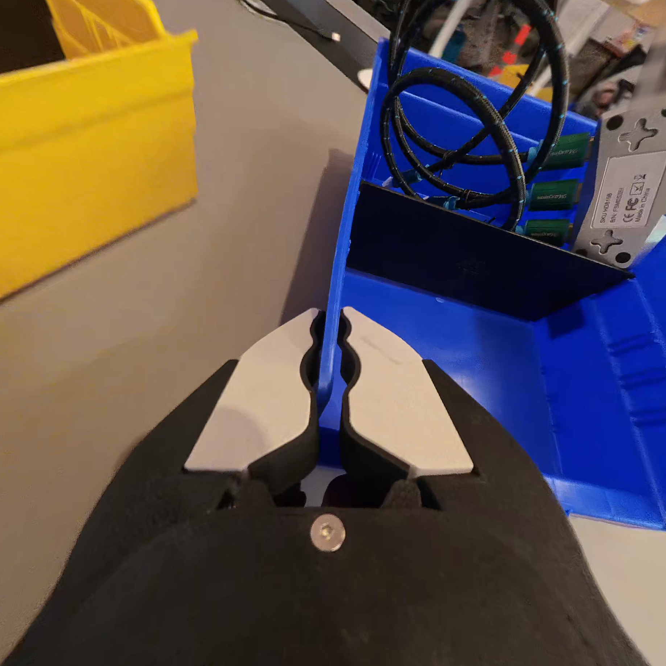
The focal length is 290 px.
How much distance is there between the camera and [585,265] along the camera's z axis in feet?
0.636

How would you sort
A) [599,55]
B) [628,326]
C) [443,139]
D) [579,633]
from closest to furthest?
1. [579,633]
2. [628,326]
3. [443,139]
4. [599,55]

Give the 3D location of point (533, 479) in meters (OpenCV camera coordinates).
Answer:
(0.042, 0.031, 0.062)

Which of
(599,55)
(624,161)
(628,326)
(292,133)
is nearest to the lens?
(624,161)

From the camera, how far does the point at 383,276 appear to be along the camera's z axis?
237mm

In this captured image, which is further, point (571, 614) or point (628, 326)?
point (628, 326)

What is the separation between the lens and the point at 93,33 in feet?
0.589

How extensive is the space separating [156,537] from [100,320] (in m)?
0.178

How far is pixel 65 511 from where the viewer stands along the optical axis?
0.141m

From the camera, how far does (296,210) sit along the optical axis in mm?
262

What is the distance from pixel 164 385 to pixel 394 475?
0.158 m

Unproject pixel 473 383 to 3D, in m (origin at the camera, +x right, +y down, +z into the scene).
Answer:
(0.106, 0.037, 0.221)

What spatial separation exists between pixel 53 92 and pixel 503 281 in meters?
0.273

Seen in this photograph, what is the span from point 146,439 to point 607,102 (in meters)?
2.353

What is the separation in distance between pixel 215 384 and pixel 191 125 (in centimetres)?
18.7

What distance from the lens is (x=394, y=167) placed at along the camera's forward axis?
21.1 centimetres

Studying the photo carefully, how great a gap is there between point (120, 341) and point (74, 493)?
0.081 meters

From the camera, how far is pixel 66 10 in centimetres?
18.3

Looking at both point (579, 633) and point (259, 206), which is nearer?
point (579, 633)

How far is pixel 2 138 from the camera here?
0.398 ft

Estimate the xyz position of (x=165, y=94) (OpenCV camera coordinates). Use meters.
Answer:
(-0.093, -0.132, 0.160)

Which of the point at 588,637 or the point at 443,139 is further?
the point at 443,139

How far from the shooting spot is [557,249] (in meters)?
0.187
